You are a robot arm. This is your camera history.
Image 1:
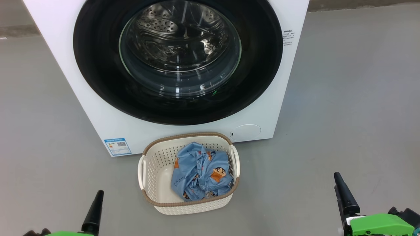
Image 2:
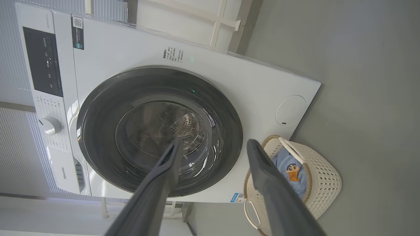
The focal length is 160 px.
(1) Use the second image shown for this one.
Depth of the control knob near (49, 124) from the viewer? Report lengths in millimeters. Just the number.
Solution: 419
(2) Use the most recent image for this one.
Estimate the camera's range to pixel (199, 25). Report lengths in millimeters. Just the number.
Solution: 1088
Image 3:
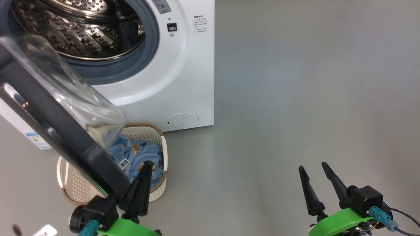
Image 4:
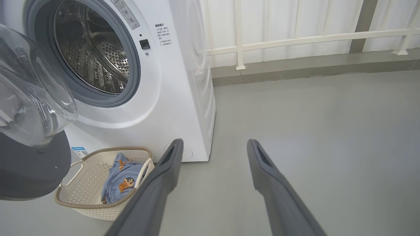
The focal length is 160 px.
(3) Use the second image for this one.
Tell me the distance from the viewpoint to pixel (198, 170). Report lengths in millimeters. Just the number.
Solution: 557
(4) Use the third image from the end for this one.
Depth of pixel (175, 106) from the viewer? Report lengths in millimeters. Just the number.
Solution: 472
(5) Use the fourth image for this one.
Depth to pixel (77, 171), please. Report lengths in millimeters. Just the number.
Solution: 534
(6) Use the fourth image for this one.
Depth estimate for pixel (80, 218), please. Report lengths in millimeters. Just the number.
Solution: 524
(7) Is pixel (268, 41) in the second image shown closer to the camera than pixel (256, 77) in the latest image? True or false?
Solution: True
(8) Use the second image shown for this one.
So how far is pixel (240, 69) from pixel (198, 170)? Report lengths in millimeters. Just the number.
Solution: 354
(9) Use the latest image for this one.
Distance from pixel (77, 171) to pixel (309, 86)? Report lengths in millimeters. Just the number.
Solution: 1219
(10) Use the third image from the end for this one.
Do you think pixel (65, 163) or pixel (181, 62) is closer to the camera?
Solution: pixel (181, 62)
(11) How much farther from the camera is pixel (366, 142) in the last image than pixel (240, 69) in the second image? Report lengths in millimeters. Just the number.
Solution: 158
